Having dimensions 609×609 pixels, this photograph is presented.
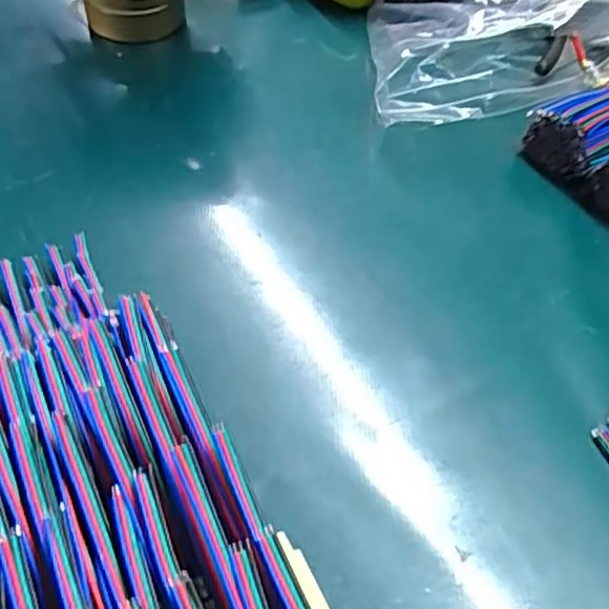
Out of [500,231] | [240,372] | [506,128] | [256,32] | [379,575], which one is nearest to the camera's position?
[379,575]

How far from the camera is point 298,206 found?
0.34 meters

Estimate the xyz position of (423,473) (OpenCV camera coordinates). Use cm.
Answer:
(4.5, 6.4, 26.2)

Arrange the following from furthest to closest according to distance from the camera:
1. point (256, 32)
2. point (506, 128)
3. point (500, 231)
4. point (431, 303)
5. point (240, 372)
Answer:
1. point (256, 32)
2. point (506, 128)
3. point (500, 231)
4. point (431, 303)
5. point (240, 372)

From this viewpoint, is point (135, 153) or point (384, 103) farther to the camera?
point (384, 103)

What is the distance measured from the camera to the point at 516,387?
28.8 cm

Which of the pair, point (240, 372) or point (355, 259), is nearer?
point (240, 372)

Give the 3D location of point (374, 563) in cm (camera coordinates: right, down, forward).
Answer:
(2.4, 9.0, 24.2)

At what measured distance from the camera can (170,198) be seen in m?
0.34

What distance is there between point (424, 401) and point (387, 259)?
7.8 cm

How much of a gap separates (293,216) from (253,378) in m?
0.10

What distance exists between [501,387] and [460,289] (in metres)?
0.05

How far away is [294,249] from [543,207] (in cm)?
13.7

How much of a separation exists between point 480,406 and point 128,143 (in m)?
0.23

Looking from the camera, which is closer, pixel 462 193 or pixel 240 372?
pixel 240 372

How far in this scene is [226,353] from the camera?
0.939 ft

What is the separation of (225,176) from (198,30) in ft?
0.57

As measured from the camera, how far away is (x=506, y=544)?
24.9 cm

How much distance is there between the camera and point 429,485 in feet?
0.85

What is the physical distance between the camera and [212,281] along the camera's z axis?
0.31m

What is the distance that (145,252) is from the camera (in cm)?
32.1

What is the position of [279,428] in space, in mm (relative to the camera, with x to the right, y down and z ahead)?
(-10, 49, 269)

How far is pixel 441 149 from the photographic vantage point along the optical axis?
376mm
